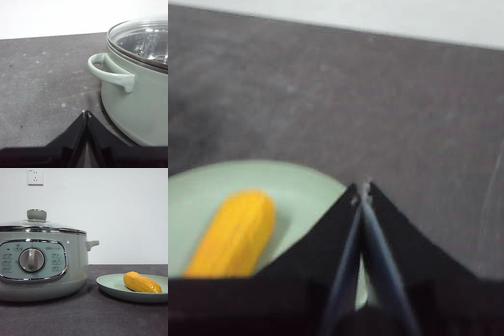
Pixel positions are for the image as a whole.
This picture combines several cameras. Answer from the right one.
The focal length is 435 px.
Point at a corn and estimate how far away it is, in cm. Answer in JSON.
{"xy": [235, 232], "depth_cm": 29.9}
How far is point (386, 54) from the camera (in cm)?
71.4
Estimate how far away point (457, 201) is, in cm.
40.2
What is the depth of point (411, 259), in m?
0.09
